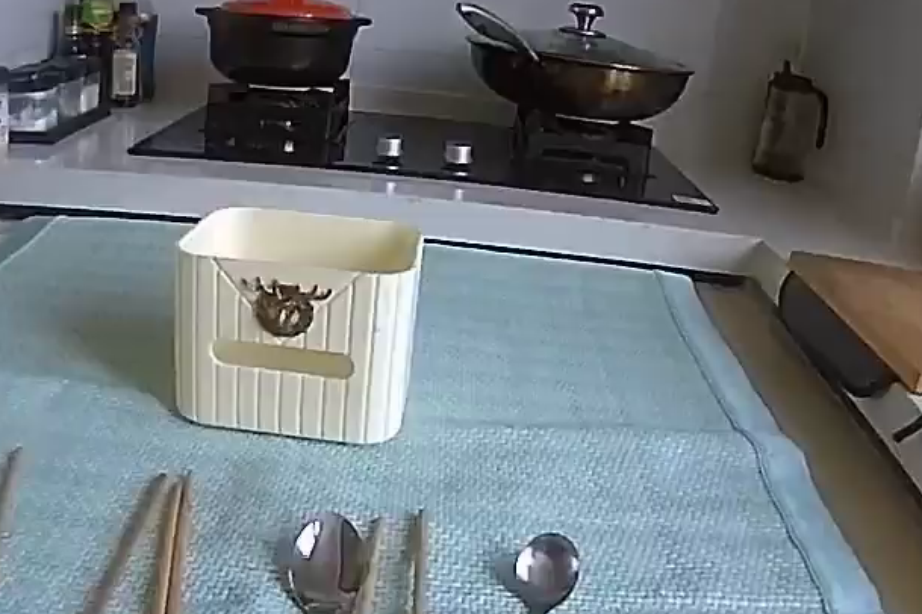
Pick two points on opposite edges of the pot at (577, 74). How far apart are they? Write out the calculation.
Real size ≈ 27.4 cm
Opposite edges: (474, 62), (674, 62)
Size in the image = 674 - 474 = 200 px
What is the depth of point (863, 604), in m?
0.52
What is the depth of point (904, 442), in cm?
63.9
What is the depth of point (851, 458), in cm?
69.0
